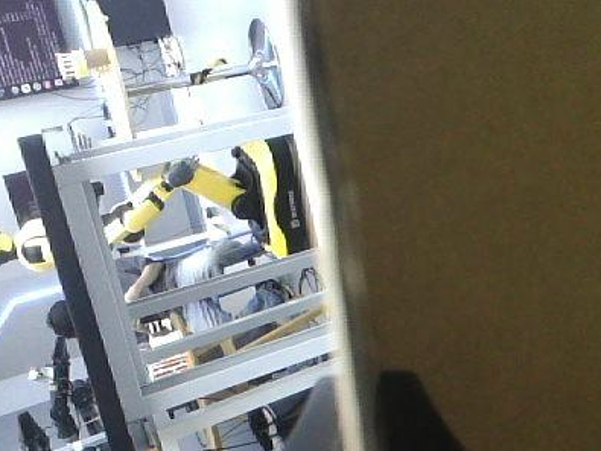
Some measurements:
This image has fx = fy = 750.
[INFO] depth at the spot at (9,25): 19.3 ft.
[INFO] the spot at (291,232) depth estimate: 11.9 ft.
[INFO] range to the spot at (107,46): 11.7 ft.
